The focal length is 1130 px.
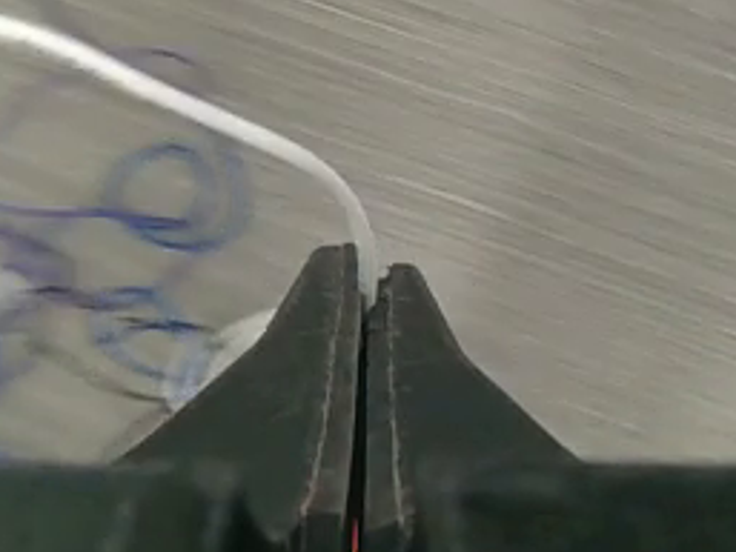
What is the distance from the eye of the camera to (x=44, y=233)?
418 mm

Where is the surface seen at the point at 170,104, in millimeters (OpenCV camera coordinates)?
(-73, -64, 414)

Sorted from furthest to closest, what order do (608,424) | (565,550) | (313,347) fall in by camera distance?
1. (608,424)
2. (313,347)
3. (565,550)

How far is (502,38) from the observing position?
404mm

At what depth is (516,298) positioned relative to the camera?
39.7cm

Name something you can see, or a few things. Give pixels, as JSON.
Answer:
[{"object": "white cable", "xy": [41, 41]}]

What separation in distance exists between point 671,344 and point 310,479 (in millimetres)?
331

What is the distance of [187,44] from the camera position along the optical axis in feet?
1.37

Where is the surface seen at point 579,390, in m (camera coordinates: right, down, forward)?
(0.073, 0.039, 0.393)

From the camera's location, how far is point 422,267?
402 mm

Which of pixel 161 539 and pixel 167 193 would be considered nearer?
pixel 161 539

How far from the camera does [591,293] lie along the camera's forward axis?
1.295 feet

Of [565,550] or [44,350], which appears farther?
[44,350]

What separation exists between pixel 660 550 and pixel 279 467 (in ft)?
0.16

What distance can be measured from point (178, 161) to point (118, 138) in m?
0.03

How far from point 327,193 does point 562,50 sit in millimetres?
100

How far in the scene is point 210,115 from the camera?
1.352 ft

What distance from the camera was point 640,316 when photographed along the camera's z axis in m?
0.39
